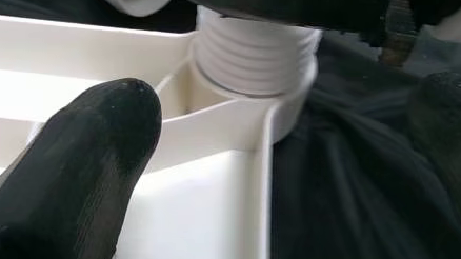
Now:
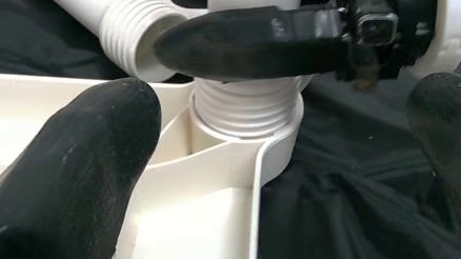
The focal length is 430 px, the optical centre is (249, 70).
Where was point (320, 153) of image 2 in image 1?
[314, 89]
